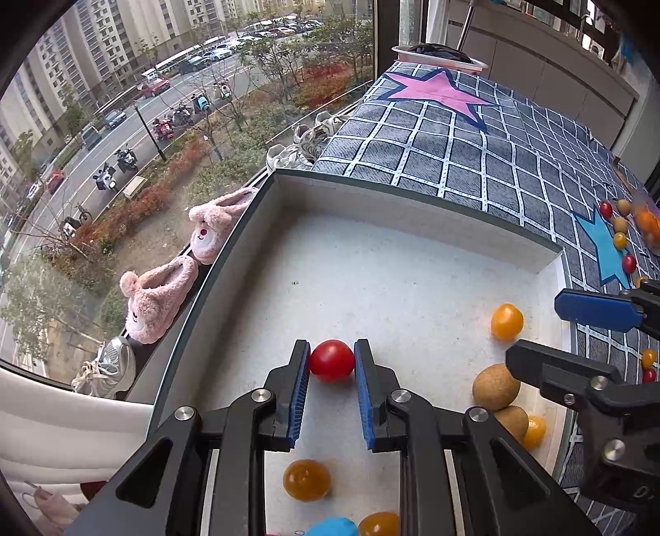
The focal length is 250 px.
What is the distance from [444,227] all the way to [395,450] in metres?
0.135

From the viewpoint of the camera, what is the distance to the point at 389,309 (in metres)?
0.143

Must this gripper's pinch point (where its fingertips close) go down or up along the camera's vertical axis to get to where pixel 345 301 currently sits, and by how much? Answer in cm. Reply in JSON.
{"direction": "up", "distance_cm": 2.4}

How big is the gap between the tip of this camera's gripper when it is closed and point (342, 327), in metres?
0.015

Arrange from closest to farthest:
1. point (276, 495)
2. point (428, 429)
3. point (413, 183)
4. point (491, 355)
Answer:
point (428, 429), point (276, 495), point (491, 355), point (413, 183)

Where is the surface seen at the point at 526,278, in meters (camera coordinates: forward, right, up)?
(0.147, 0.141, 0.002)

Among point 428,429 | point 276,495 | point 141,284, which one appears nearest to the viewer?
point 428,429

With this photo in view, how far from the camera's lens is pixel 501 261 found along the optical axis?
154 millimetres

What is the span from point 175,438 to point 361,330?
10.7 cm

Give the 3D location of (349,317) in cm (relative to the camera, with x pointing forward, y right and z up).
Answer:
(14.2, 0.9, -2.0)

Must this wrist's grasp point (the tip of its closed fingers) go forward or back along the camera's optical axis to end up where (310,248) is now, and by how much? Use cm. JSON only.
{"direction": "forward", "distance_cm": 3.4}

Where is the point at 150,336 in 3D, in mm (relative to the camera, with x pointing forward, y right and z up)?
(494, -444, -132)

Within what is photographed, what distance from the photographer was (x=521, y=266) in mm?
150

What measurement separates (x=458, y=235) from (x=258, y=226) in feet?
0.427

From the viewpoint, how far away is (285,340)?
13.8 centimetres

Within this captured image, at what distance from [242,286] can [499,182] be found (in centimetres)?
24.0

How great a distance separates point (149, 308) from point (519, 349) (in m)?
0.634

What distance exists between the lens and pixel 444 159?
20.7 centimetres

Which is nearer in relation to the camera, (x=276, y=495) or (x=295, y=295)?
(x=276, y=495)

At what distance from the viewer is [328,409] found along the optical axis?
0.119m

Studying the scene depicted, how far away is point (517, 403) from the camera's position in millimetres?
111

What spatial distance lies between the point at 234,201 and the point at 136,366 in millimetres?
519

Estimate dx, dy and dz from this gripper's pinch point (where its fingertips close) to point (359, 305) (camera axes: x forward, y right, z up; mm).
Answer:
(14, 16, 22)

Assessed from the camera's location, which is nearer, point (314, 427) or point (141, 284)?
point (314, 427)

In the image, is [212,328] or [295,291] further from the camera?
[295,291]

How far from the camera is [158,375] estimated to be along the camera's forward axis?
543 millimetres

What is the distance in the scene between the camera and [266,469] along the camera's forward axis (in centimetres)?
10.5
